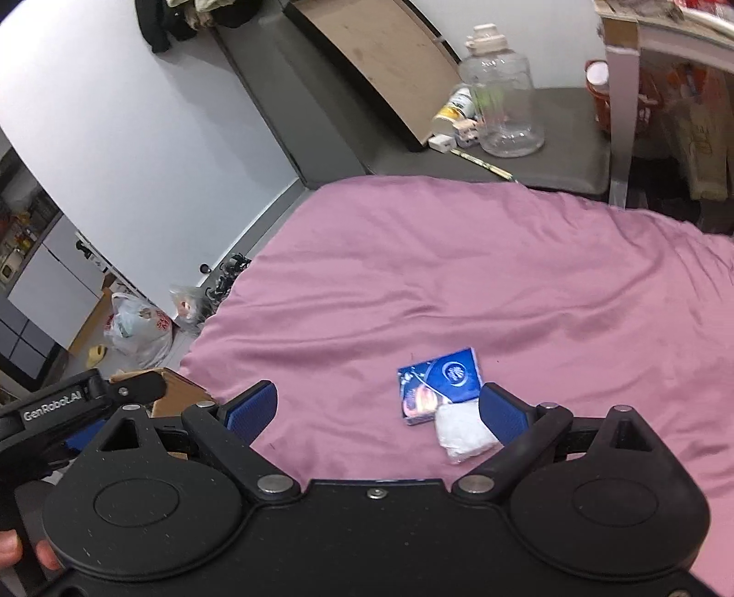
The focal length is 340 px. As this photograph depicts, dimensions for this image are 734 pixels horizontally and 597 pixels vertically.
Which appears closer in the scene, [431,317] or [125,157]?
[431,317]

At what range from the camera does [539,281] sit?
320 millimetres

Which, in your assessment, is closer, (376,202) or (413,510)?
(413,510)

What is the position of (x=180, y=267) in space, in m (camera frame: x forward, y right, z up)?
(1.261, -0.830, 0.152)

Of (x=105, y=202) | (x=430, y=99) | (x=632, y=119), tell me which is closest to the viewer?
(x=632, y=119)

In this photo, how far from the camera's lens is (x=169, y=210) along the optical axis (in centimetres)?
115.3

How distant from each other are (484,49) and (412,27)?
1.305ft

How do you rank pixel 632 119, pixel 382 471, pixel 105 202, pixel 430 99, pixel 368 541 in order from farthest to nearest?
pixel 105 202 > pixel 430 99 > pixel 632 119 > pixel 382 471 > pixel 368 541

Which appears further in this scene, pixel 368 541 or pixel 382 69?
pixel 382 69

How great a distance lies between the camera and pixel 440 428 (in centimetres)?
25.6

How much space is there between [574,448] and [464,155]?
0.565 m

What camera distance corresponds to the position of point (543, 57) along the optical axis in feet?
1.927

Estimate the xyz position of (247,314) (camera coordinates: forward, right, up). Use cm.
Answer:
(46.1, -18.4, -1.5)

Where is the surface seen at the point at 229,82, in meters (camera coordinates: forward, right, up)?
(1.150, -0.640, 0.950)

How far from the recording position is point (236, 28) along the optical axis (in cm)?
92.9

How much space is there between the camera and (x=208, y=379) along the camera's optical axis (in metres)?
0.425

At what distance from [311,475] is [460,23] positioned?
95.9 cm

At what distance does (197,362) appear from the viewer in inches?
17.60

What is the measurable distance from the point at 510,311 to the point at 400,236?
0.181 metres

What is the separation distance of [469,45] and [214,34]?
4.124ft

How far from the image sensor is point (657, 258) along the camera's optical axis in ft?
0.832

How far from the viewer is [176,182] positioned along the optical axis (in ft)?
3.742

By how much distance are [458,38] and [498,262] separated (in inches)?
27.81
